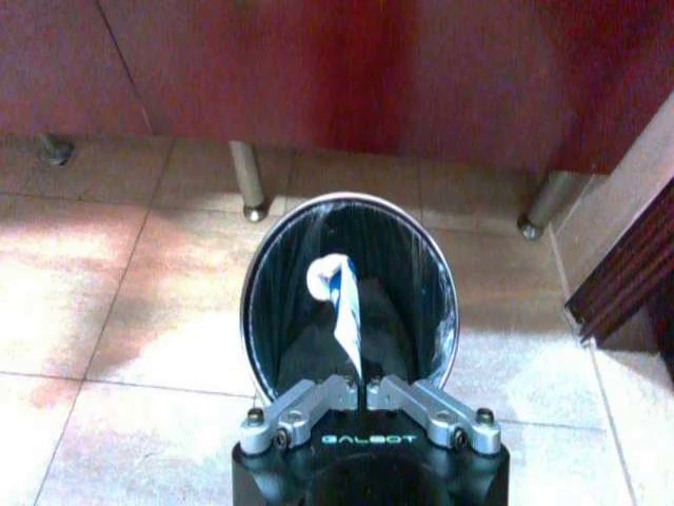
Query: the depth at the spot at [221, 393] (cm)? Just the number.
Result: 57.5
Query: Determine whether the spot at [76, 311] is positioned at a distance of less than 90 cm from the camera. True or false?
Result: true
Query: Checking: how far is the spot at [221, 393] from the spot at [555, 146] (cm)? Just the number.
Result: 61.5
Query: Estimate the true distance between the spot at [27, 273] and the spot at [609, 316]. I need it in cm. Just the number.
Result: 105.9
Query: Say how far the spot at [238, 406] is from the spot at [76, 311]. I need it in cm. Just the number.
Result: 34.9
Query: What's the depth of the spot at [555, 146] in this frame (cm)? Just the number.
Result: 53.2
Query: Range to the spot at [238, 406] (cm)? Just the number.
Result: 56.7
Query: i need the depth for the spot at [27, 273]
I need it in cm. Just the number.
Result: 67.0
